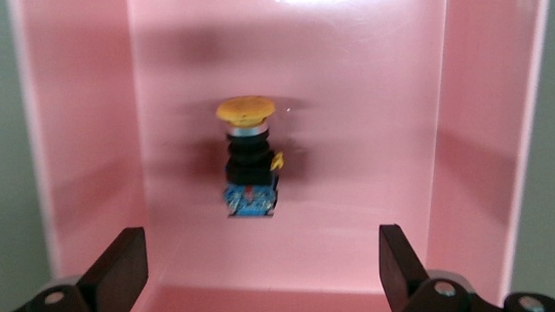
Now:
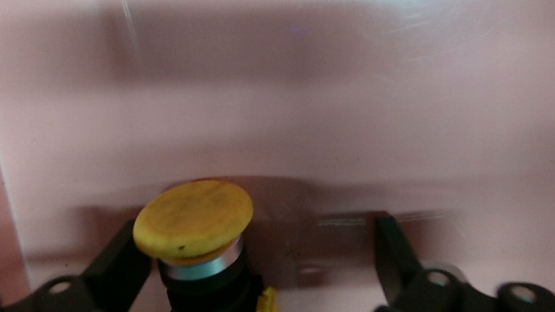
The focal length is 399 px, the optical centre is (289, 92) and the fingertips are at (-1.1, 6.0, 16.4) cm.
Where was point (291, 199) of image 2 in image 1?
[292, 111]
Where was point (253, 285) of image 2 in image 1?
[270, 151]
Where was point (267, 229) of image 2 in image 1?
[279, 126]
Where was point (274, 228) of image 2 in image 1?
[282, 126]
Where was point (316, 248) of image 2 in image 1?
[304, 139]
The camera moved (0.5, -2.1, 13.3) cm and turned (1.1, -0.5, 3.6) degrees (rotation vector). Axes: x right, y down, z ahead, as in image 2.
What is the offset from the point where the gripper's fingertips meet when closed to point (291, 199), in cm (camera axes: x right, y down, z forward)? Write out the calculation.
Match in image 1: (292, 111)
Lens distortion: small
Without the rotation = (292, 111) rotated by (-1.1, 0.5, -3.6) degrees = (297, 118)
Disparity in y = 118 - 199 = -81 px
Pixels from centre = 118 - 92 = 26 px
Depth = (focal length · move down - pixels from centre · move ahead) / disparity = (399 · (-2.1) - 26 · 13.3) / (-81) = (-837.9 - 345.8) / (-81) = -1183.7 / (-81) = 14.6 cm
Right of the camera = (x - centre x) · depth / focal length = (291 - 289) · 14.6 / 399 = 0.1 cm
Down from the camera = (y - centre y) · depth / focal length = (199 - 92) · 14.6 / 399 = 3.9 cm
Offset = (right, down, depth) - fingertips = (0.1, 3.9, 14.6) - (-1.1, 6.0, 16.4) = (1.2, -2.1, -1.8) cm
Between the fingers? no
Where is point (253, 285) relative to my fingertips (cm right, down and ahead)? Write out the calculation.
Match in image 1: (270, 151)
Lens distortion: small
Without the rotation = (270, 151) rotated by (-1.1, 0.5, -3.6) degrees = (277, 160)
Disparity in y = 160 - 285 = -125 px
Pixels from centre = 160 - 92 = 68 px
Depth = (focal length · move down - pixels from centre · move ahead) / disparity = (399 · (-2.1) - 68 · 13.3) / (-125) = (-837.9 - 904.4) / (-125) = -1742.3 / (-125) = 13.9 cm
Right of the camera = (x - centre x) · depth / focal length = (253 - 289) · 13.9 / 399 = -1.3 cm
Down from the camera = (y - centre y) · depth / focal length = (285 - 92) · 13.9 / 399 = 6.7 cm
Offset = (right, down, depth) - fingertips = (-1.3, 6.7, 13.9) - (-1.1, 6.0, 16.4) = (-0.2, 0.7, -2.5) cm
Between the fingers? maybe
